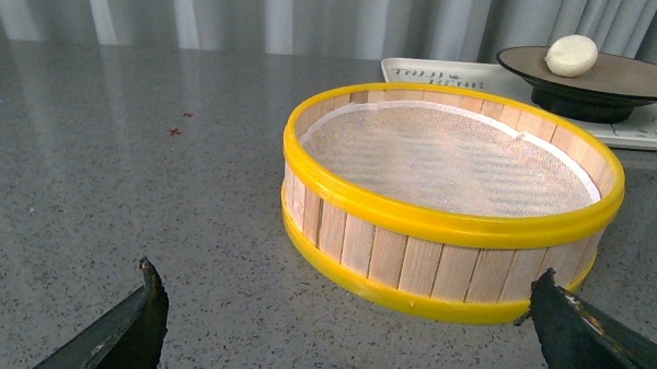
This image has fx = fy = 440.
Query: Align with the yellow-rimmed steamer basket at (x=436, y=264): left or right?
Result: Right
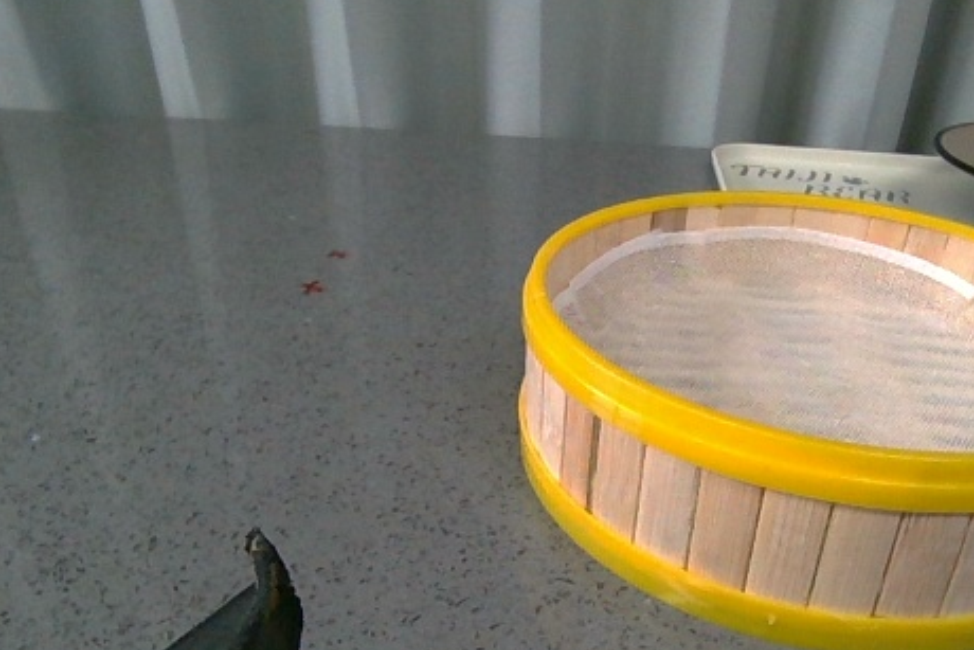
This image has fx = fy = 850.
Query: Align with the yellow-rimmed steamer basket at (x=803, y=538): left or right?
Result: Right
